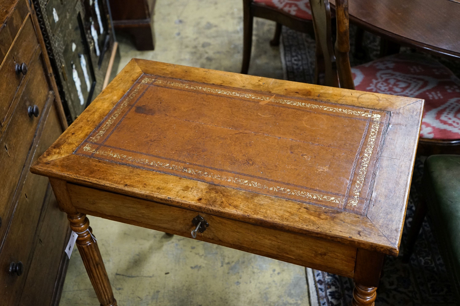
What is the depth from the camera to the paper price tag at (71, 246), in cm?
130.2
